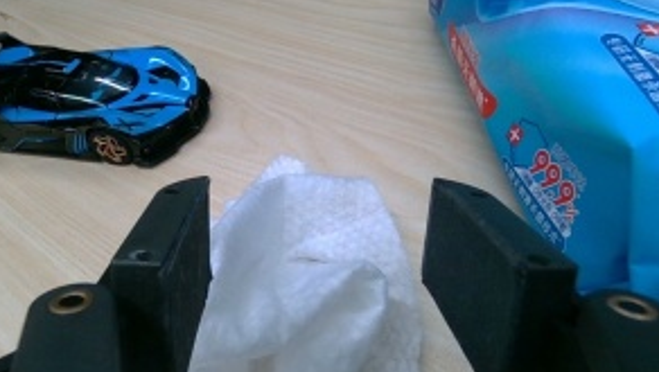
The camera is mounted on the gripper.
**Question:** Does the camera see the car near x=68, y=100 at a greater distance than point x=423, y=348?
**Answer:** yes

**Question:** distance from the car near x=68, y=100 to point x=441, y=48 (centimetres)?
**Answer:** approximately 19.1 cm

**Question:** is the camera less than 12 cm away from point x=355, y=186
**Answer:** no

